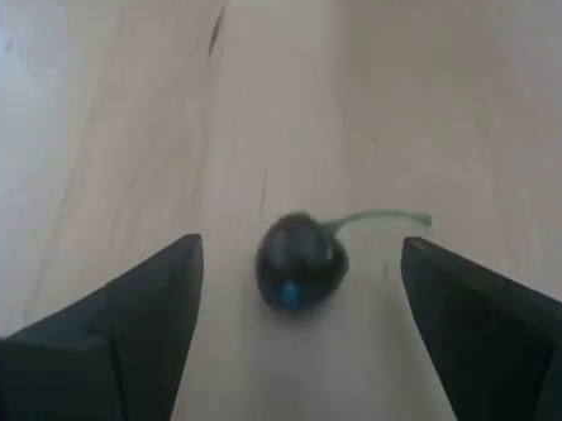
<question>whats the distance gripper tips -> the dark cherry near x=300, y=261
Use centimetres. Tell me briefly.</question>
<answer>The straight-line distance between the gripper tips and the dark cherry near x=300, y=261 is 0.3 cm.</answer>
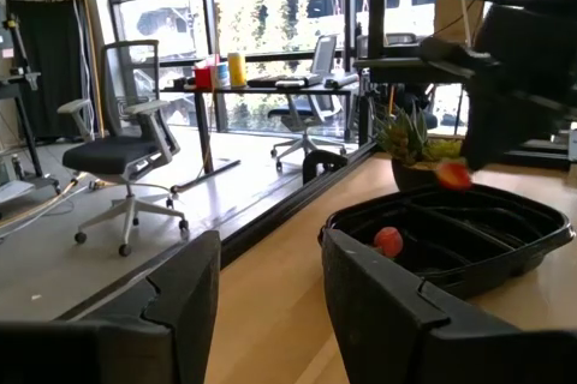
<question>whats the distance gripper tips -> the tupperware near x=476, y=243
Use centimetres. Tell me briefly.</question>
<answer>The straight-line distance between the gripper tips and the tupperware near x=476, y=243 is 36.9 cm.</answer>
